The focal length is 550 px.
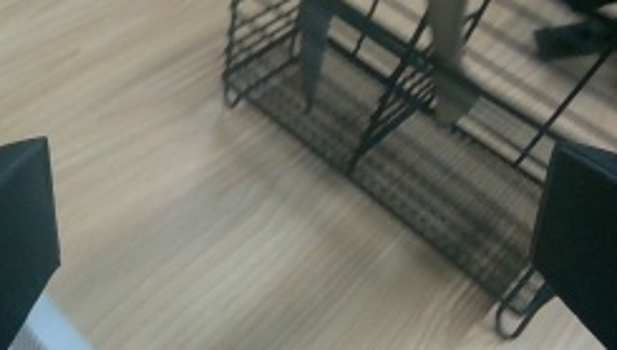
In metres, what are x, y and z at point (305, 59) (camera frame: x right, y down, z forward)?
(-0.002, -0.066, 0.308)

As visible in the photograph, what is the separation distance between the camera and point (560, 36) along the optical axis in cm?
40.6

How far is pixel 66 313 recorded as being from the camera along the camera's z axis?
0.816 ft

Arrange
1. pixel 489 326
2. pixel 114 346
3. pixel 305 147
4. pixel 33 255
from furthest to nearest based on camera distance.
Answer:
pixel 305 147 > pixel 489 326 > pixel 114 346 > pixel 33 255

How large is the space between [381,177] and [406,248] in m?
0.05

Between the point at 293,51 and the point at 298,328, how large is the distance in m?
0.19

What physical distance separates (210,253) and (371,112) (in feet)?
0.47

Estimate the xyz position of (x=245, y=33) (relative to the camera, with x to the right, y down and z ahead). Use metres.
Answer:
(-0.046, -0.101, 0.384)

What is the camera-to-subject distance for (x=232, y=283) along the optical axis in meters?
0.28

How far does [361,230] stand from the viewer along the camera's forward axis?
30.9 centimetres

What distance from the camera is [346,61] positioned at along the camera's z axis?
0.38 metres

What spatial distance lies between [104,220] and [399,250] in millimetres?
159

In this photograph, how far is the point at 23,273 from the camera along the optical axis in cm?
8.2

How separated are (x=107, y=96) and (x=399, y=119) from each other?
18.4cm

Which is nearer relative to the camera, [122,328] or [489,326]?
[122,328]

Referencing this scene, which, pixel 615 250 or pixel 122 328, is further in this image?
pixel 122 328

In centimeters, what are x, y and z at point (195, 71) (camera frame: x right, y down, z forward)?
(-7.6, -6.9, 35.5)

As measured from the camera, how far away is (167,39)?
0.37 m

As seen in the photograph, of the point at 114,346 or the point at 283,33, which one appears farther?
the point at 283,33

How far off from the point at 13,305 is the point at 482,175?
305 millimetres

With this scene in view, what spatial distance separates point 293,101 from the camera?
0.35 meters

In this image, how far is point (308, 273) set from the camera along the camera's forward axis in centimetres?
28.8

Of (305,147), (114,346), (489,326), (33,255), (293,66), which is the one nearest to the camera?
(33,255)
